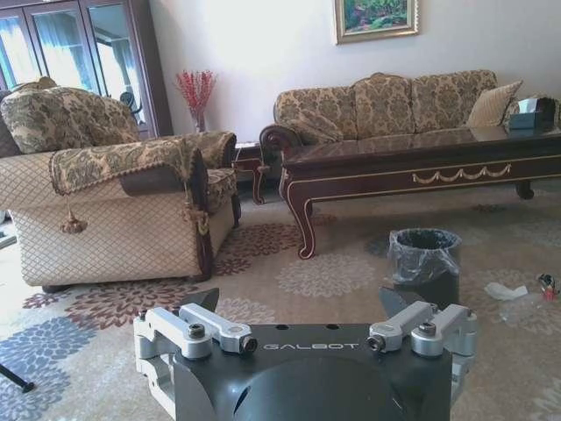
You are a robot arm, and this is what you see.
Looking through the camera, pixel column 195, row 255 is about 1.56 m away.
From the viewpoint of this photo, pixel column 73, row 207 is 1.49 m away.
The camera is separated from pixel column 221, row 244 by 1.98 m.
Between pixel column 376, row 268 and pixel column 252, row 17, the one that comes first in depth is pixel column 376, row 268.
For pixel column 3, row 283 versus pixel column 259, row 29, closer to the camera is pixel column 3, row 283.
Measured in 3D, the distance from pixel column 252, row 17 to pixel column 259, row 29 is 0.13 m.
